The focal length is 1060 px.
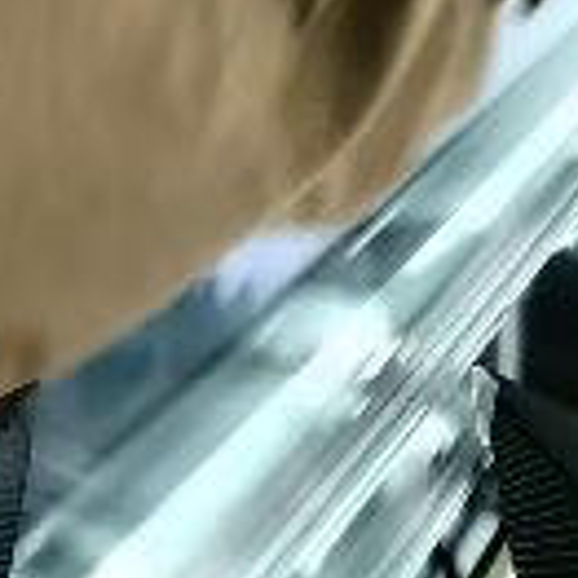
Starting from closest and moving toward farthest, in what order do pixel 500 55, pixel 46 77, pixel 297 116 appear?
pixel 46 77, pixel 297 116, pixel 500 55

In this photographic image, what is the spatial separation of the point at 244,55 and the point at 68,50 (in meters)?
0.098

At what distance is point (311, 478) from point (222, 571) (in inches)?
3.23

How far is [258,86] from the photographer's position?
422 mm

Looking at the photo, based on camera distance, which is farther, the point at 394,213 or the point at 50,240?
the point at 394,213

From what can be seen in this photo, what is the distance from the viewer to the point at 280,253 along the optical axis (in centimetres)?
51.2

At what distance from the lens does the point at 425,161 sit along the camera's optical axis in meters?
0.678

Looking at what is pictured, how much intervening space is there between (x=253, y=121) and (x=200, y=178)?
3.7 cm

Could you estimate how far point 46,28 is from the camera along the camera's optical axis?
0.315 m

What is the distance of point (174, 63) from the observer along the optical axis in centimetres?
37.4

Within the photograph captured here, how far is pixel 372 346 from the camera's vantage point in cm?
61.1

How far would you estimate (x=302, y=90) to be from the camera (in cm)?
45.2

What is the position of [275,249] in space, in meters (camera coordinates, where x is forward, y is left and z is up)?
(0.507, 0.006, 0.019)

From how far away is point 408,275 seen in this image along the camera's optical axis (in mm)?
627

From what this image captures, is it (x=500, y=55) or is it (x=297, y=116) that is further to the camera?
(x=500, y=55)

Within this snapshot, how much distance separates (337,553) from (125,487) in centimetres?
22.8

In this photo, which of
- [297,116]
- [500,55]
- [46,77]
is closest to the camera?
[46,77]

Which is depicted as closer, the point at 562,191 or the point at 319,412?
the point at 319,412

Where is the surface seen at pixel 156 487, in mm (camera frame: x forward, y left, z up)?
(450, 56, -84)

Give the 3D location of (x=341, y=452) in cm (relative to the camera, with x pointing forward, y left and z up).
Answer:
(60.1, -3.0, -9.2)

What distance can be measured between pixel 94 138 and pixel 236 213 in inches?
3.93

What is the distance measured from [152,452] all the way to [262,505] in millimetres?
109

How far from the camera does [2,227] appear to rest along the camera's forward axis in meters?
0.324
